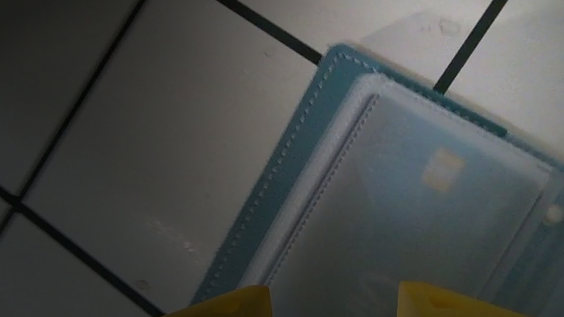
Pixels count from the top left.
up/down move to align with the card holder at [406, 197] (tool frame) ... Up by 0.9 cm
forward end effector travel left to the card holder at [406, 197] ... 3.2 cm
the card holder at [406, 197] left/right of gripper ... Right
